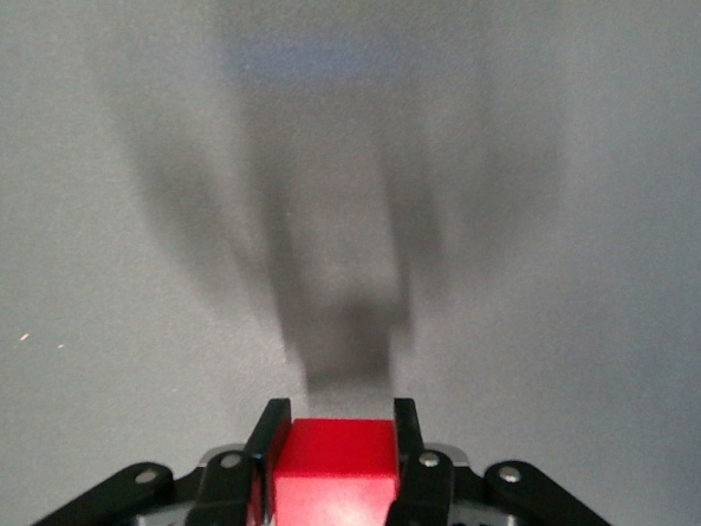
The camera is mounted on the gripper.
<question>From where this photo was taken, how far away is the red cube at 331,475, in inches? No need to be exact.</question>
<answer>It's about 5 inches away.</answer>
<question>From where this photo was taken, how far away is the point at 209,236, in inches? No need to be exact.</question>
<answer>It's about 6 inches away.</answer>
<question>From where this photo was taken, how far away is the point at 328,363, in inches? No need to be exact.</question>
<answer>It's about 7 inches away.</answer>
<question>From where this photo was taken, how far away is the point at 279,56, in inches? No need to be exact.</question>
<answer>It's about 6 inches away.</answer>
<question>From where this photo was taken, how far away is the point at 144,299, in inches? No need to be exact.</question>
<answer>It's about 7 inches away.</answer>
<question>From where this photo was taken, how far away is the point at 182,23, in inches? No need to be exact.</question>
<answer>It's about 5 inches away.</answer>
